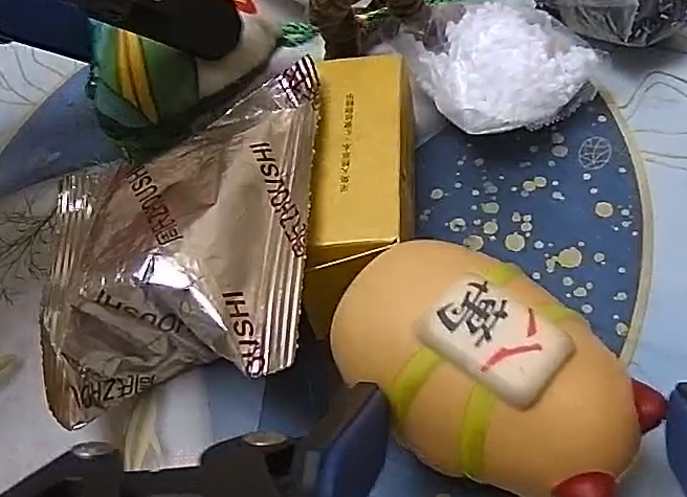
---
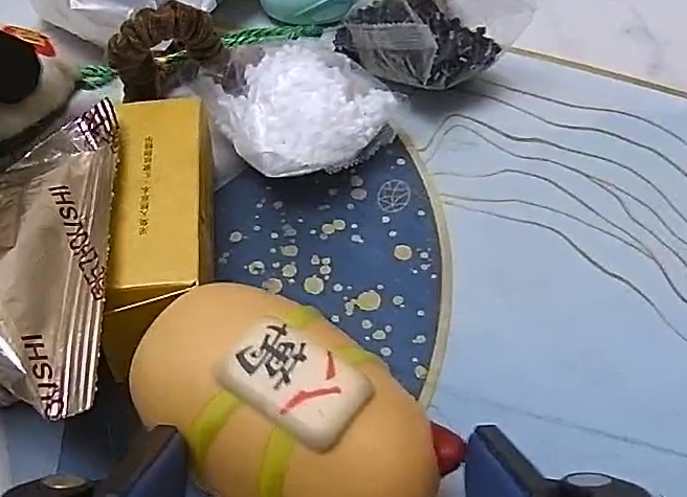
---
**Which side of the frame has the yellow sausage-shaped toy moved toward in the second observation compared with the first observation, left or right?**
left

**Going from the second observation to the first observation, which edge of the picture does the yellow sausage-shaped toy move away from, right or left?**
left

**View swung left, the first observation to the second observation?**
no

